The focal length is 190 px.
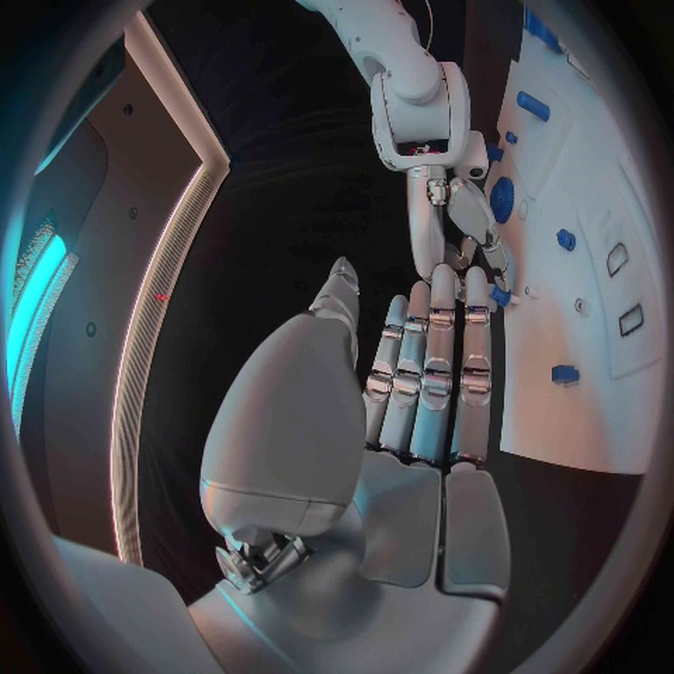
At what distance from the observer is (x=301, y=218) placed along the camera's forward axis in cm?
79.7

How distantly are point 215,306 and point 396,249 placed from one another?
86.7cm

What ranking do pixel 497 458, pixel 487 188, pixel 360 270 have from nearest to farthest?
pixel 497 458
pixel 487 188
pixel 360 270

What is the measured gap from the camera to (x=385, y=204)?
69.0 cm

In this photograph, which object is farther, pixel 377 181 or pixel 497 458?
pixel 377 181

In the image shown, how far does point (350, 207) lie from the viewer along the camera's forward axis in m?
0.732

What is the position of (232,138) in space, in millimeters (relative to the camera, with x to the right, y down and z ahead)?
(-851, -1246, 1046)

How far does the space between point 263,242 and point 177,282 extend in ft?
2.510

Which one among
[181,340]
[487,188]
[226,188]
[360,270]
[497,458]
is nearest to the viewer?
[497,458]

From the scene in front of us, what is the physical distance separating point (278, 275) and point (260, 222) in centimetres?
32.7

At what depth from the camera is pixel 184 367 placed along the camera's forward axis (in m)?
0.831

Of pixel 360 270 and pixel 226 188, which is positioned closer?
pixel 360 270

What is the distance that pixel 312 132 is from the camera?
899mm

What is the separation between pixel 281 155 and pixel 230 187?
0.431 meters

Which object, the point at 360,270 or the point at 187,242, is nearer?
the point at 360,270

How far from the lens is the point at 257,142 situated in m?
1.014

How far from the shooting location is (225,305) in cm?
82.7

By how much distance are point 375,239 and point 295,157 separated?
0.690 metres

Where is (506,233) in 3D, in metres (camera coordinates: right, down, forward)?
(0.253, -0.127, 0.213)

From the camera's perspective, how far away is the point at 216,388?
2.466 feet

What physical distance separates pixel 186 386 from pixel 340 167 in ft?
3.897

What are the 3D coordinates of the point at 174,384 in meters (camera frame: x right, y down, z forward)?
(-0.945, 0.215, 0.833)

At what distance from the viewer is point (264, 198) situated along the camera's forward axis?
90.7 centimetres
